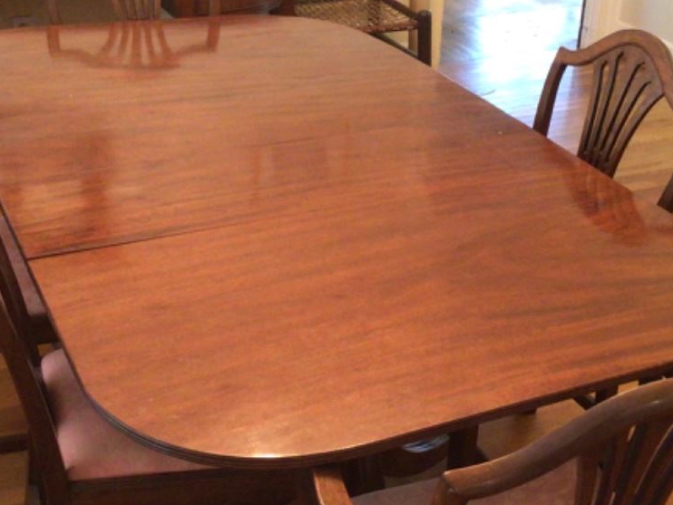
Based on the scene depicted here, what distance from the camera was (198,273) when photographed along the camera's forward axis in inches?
59.6

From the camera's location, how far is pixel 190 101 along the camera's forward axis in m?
2.11

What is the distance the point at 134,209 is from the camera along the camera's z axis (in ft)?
5.52

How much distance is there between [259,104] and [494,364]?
95 cm

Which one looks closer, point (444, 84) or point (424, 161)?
point (424, 161)

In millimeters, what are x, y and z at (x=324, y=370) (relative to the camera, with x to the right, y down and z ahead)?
(-15, 141, 1306)

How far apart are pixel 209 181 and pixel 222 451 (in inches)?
27.2

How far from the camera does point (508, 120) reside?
2.08 metres

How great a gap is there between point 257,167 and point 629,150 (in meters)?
2.25

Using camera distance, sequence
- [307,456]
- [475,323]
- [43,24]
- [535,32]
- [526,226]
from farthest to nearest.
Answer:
[535,32]
[43,24]
[526,226]
[475,323]
[307,456]

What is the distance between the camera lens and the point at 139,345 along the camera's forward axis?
1.35m

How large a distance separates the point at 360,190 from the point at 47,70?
2.75 ft

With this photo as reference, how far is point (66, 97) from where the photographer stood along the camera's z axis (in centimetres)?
210

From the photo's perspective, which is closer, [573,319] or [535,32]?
[573,319]

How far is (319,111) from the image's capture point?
6.83 feet

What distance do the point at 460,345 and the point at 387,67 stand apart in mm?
1111

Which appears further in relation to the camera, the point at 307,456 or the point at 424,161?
the point at 424,161

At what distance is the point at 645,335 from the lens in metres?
1.38

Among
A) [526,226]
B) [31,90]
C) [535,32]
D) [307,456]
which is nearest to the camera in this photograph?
[307,456]

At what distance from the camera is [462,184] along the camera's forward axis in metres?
1.80

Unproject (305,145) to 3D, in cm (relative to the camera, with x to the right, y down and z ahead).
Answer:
(-5, -19, 192)

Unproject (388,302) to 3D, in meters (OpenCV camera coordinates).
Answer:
(0.07, 0.07, 1.45)

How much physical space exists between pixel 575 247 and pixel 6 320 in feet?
2.62
